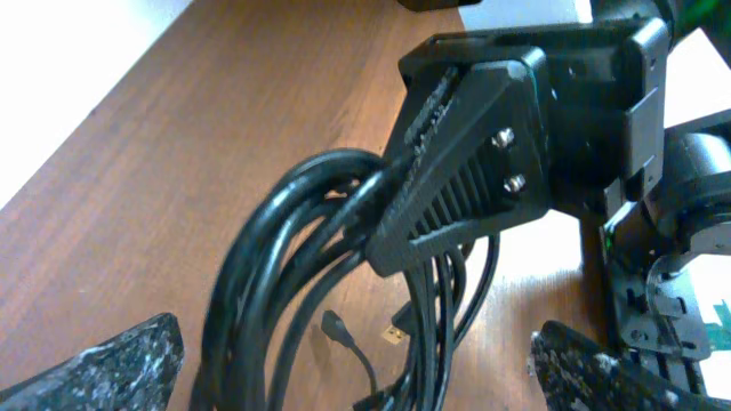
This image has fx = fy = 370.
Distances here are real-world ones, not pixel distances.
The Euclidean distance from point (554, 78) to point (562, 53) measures 8 millimetres.
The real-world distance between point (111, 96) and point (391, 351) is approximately 619 millimetres.
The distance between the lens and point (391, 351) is 356 millimetres.
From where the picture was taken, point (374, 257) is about 125 millimetres away.
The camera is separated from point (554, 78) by 128 millimetres.
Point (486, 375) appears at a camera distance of 338 millimetres.
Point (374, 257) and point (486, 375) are 275 millimetres apart.
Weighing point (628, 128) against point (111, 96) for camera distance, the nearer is point (628, 128).
